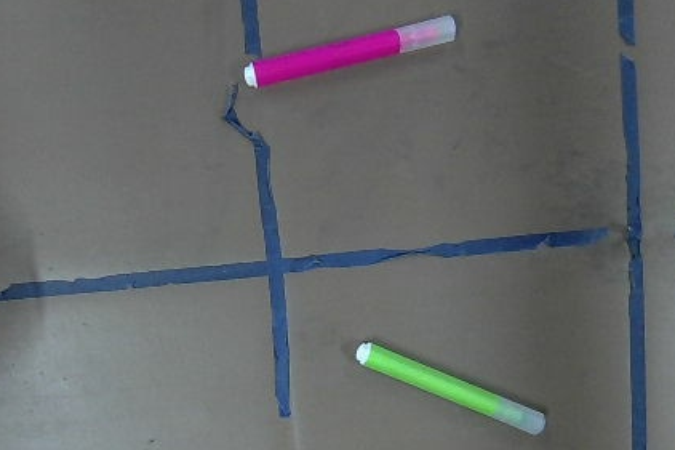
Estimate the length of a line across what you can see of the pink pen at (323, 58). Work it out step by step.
Real size ≈ 13.7 cm
Edge pixels: (243, 77), (455, 28)
Apparent size = sqrt((455 - 243)^2 + (77 - 28)^2) = 218 px
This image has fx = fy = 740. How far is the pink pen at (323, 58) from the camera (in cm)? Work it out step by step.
Depth = focal length * real size / apparent size = 740 * 13.7 / 218 = 46.5 cm
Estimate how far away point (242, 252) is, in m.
0.489
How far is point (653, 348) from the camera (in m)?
0.499
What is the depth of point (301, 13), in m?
0.471
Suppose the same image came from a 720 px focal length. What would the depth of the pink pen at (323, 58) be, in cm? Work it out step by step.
Depth = focal length * real size / apparent size = 720 * 13.7 / 218 = 45.2 cm
